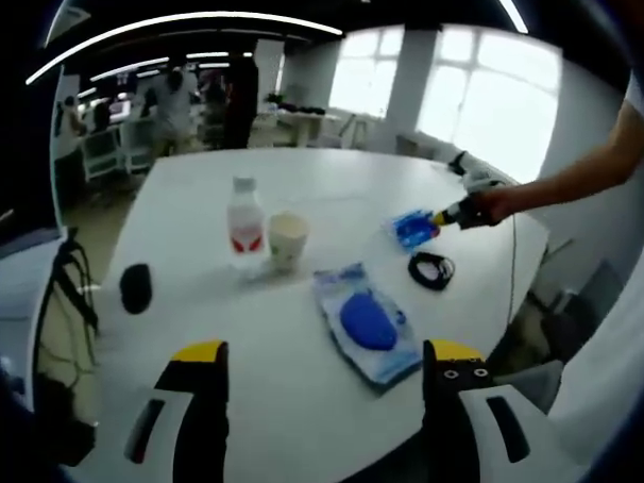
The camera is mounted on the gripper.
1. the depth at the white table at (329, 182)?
77 cm
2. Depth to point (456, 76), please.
185 cm
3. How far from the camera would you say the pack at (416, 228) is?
52 cm
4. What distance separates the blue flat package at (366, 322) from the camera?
32 cm
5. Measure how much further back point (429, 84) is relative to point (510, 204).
189 cm
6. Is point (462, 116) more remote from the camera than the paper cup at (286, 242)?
yes
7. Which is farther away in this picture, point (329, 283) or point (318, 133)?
point (318, 133)
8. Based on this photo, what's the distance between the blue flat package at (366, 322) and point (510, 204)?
38 cm
